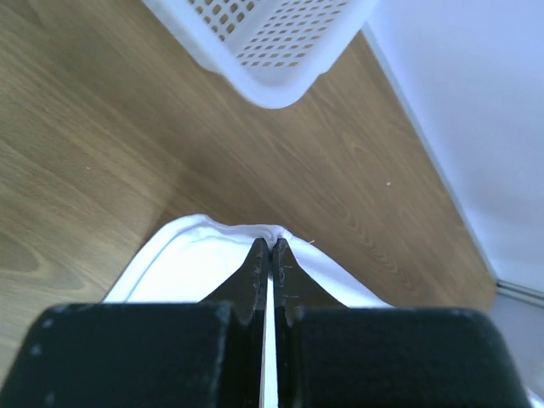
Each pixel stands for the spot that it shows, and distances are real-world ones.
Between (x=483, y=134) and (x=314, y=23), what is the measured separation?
0.34 metres

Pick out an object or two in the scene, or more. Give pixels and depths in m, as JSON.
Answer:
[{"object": "hem", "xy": [205, 234], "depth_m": 0.316}]

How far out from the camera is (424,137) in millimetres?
522

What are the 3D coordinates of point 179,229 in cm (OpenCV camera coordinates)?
(-8.6, 2.5, 30.3)

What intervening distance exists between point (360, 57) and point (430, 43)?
85 mm

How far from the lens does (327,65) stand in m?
0.25

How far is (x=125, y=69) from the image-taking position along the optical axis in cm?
26.4

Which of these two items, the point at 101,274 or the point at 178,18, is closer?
the point at 178,18

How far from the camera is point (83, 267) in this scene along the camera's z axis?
265 millimetres

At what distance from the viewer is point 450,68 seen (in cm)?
41.7

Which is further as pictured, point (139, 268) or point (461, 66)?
point (461, 66)

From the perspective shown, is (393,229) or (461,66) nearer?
(461,66)

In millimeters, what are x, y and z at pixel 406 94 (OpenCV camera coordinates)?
(193, -155, 480)

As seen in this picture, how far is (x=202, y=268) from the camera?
30.9 cm

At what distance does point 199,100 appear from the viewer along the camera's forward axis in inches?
11.90

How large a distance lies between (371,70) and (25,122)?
1.246ft

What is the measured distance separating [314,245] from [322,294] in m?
0.33

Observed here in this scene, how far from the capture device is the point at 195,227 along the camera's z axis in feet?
1.02
